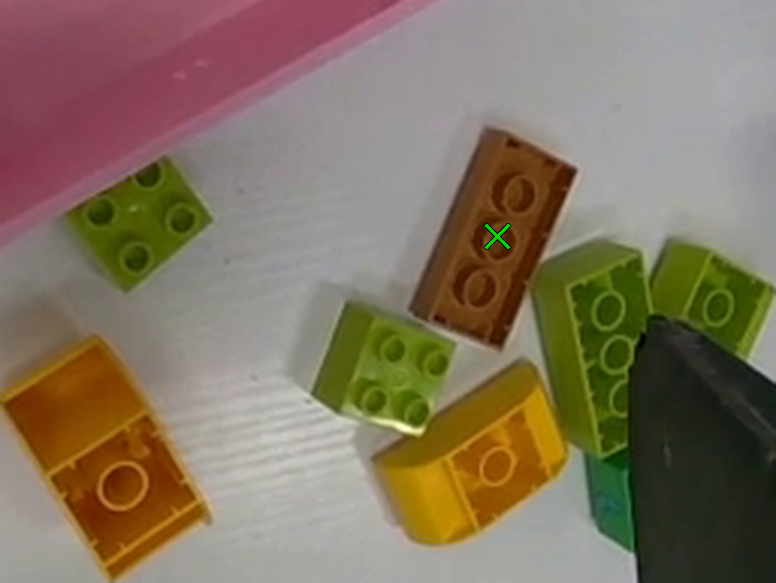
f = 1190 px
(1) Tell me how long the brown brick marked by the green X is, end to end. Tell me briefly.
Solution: I'd put the brown brick marked by the green X at 2.5 inches.
